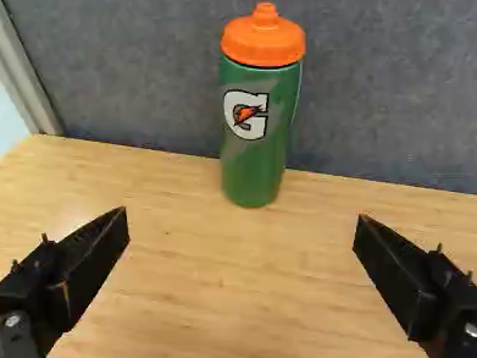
<question>need width of the green bottle
Answer in cm. Leave out the unit.</question>
<answer>6.6</answer>
